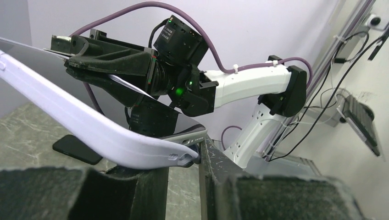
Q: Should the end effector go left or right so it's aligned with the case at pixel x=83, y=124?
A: left
